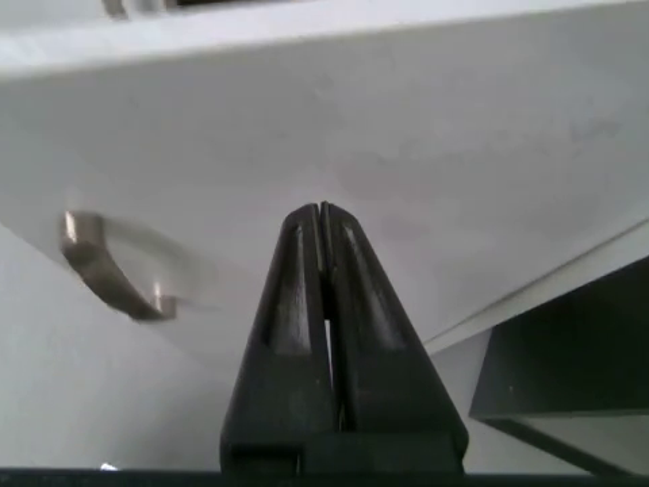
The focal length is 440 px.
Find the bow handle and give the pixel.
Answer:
[115,267]

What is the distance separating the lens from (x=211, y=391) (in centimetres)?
88.9

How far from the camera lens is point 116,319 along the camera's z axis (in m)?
0.911

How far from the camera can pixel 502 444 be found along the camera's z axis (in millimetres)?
915

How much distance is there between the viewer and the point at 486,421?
2.926 ft

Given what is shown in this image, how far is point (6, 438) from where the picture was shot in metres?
0.806

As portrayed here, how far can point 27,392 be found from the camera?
2.769 feet
